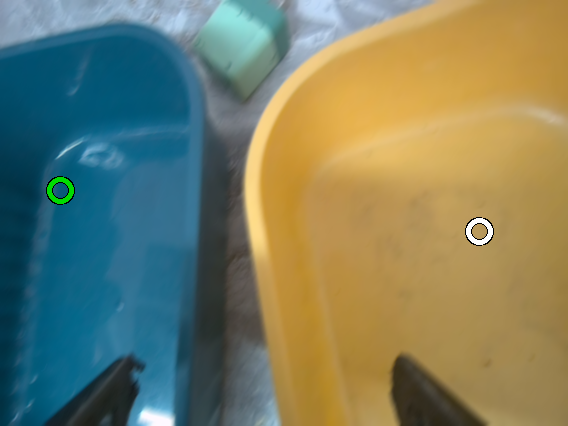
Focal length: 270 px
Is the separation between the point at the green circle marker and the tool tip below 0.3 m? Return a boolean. True
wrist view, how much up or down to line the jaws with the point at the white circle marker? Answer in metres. Up 0.025 m.
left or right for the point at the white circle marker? Right.
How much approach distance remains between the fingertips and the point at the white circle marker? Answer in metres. 0.052 m.
